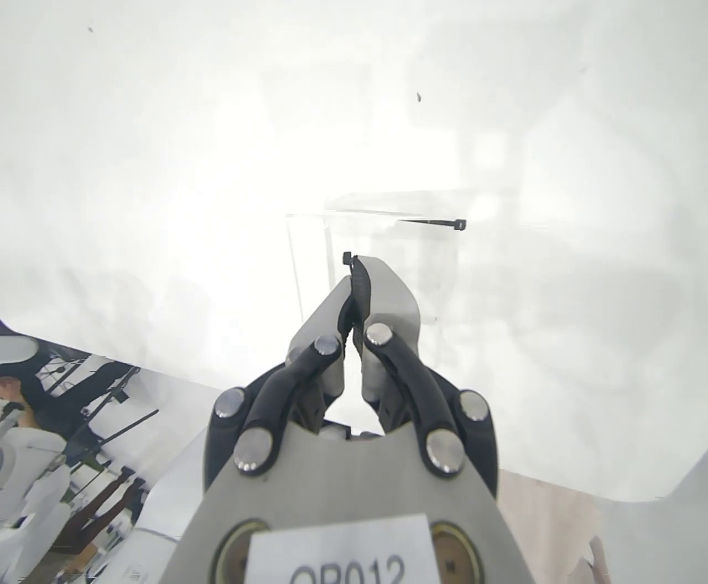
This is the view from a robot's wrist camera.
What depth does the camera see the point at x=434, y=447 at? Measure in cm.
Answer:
I'd estimate 6.0 cm.
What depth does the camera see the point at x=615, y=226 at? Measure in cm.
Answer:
I'd estimate 12.2 cm.
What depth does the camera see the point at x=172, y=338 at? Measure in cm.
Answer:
I'd estimate 30.9 cm.
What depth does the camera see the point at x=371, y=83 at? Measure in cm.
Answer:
I'd estimate 13.4 cm.
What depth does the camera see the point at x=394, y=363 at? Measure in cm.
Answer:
I'd estimate 7.0 cm.
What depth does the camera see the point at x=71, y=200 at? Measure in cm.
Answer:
I'd estimate 25.7 cm.
